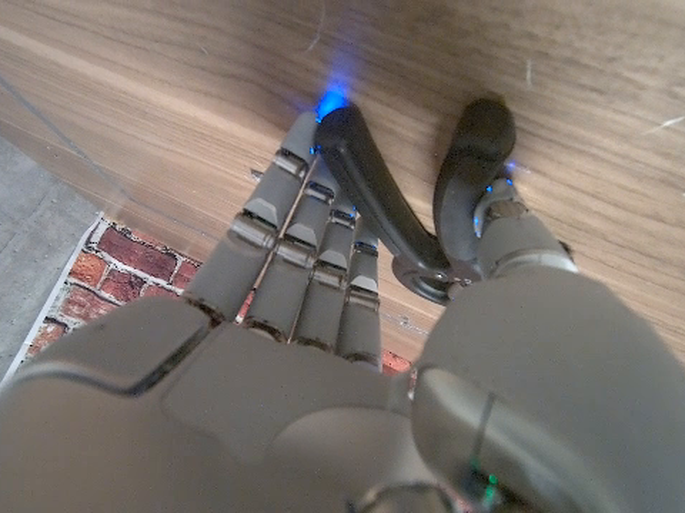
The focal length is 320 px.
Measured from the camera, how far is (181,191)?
0.32 meters

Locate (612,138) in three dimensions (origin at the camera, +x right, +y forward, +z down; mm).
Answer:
(84, 101, -34)

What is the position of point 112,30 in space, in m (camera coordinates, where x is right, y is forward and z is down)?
(-0.114, 0.159, -0.103)

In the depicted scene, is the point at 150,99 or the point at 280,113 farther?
the point at 150,99

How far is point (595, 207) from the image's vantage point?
0.13m

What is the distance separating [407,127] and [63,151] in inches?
18.03

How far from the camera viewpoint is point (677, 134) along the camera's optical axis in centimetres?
9.3

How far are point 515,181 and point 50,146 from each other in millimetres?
516

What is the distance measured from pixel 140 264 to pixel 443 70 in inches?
30.60

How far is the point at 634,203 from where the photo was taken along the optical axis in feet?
0.38

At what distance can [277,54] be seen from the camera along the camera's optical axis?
0.13m

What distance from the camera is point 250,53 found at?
13.3 centimetres

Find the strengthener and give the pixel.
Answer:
(397, 200)

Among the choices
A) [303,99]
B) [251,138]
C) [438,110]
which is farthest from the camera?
[251,138]

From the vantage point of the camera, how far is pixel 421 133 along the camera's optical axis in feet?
0.43

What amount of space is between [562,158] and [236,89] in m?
0.14

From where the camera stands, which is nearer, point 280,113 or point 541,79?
point 541,79

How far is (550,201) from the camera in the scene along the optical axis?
13.3 centimetres
